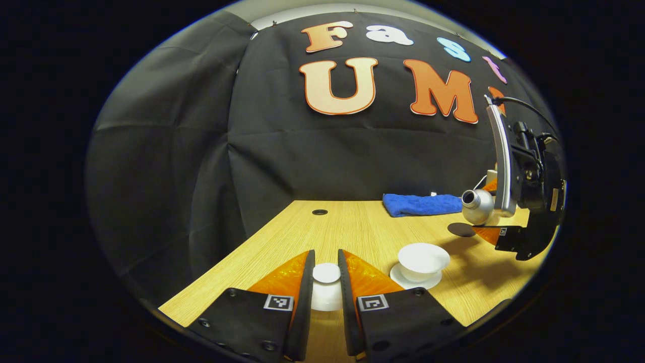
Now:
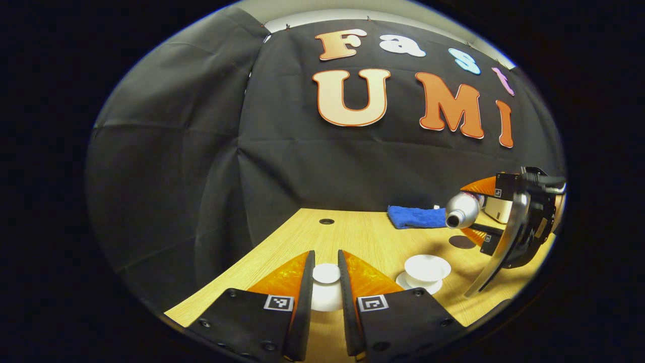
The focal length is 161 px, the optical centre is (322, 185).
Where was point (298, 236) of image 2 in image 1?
[289, 228]
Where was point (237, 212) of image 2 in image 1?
[230, 207]
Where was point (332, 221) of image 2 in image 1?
[326, 211]
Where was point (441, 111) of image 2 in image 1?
[432, 97]
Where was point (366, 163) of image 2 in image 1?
[357, 151]
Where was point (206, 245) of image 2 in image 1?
[201, 242]
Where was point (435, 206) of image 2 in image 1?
[432, 193]
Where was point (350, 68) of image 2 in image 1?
[337, 58]
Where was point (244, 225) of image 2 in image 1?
[238, 220]
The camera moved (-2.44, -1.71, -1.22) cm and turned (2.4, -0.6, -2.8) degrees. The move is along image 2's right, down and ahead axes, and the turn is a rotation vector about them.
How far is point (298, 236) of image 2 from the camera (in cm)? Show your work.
Match in image 1: (289, 228)
Lens distortion: too large to triangulate
Depth by eye ≈ 46.2 cm
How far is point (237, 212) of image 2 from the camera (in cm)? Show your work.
Match in image 1: (230, 207)
Lens distortion: too large to triangulate
Depth by eye ≈ 61.5 cm
